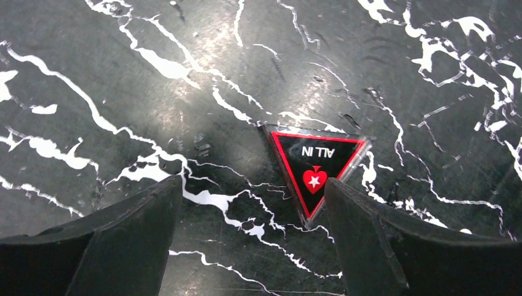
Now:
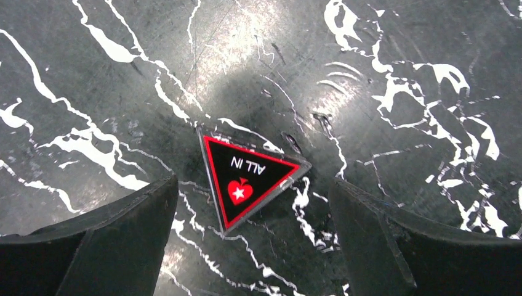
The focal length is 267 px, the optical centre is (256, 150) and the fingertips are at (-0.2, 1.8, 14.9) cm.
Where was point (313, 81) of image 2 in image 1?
[358, 58]
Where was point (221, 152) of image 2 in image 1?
[291, 144]
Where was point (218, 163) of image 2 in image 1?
[290, 156]
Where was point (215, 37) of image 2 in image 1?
[262, 35]
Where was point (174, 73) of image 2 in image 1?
[229, 78]
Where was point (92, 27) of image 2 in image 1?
[142, 50]
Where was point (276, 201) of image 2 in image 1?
[348, 181]
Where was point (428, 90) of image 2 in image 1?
[459, 44]
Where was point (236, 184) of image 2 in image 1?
[310, 172]
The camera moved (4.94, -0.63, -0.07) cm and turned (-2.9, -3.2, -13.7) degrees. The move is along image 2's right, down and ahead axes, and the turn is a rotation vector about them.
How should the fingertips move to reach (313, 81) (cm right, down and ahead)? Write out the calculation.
Match in image 1: (358, 58)
Lens distortion: small
With the camera's turn undone = (358, 58) rotated by (2.9, 3.2, 13.7) degrees = (399, 70)
Shift in x = 399 − 313 = 86 px
Pixels from centre = 399 − 256 = 143 px
Depth = (focal length × move right − pixels from centre × move ahead) / shift = (267 × 4.94 − 143 × (-0.07)) / 86 = (1318.98 − (-10.01)) / 86 = 1328.99 / 86 = 15.5 cm
Right of the camera = (x − centre x) × depth / focal length = (313 − 256) × 15.5 / 267 = 3.3 cm
Down from the camera = (y − centre y) × depth / focal length = (81 − 150) × 15.5 / 267 = -4.0 cm
Offset = (right, down, depth) − fingertips = (3.3, -4.0, 15.5) − (-0.2, 1.8, 14.9) = (3.5, -5.8, 0.6) cm
Between the fingers? no
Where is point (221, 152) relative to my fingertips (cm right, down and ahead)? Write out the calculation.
Match in image 1: (291, 144)
Lens distortion: small
With the camera's turn undone = (291, 144) rotated by (2.9, 3.2, 13.7) degrees = (308, 141)
Shift in x = 308 − 221 = 87 px
Pixels from centre = 308 − 256 = 52 px
Depth = (focal length × move right − pixels from centre × move ahead) / shift = (267 × 4.94 − 52 × (-0.07)) / 87 = (1318.98 − (-3.64)) / 87 = 1322.62 / 87 = 15.2 cm
Right of the camera = (x − centre x) × depth / focal length = (221 − 256) × 15.2 / 267 = -2.0 cm
Down from the camera = (y − centre y) × depth / focal length = (152 − 150) × 15.2 / 267 = 0.1 cm
Offset = (right, down, depth) − fingertips = (-2.0, 0.1, 15.2) − (-0.2, 1.8, 14.9) = (-1.8, -1.7, 0.3) cm
Between the fingers? maybe
